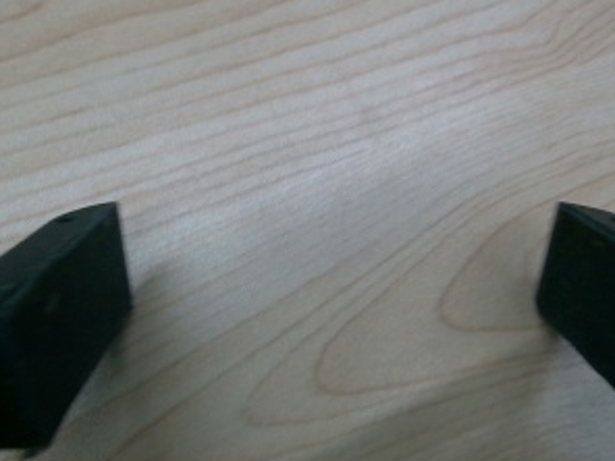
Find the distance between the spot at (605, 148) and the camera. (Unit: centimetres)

11.6 centimetres.

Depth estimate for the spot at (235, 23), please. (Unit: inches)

5.2 inches.

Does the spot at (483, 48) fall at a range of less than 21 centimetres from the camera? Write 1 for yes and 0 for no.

1

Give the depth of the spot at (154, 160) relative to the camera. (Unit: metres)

0.114 metres.

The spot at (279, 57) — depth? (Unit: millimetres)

128 millimetres.

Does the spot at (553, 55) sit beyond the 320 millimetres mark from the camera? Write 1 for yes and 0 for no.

0

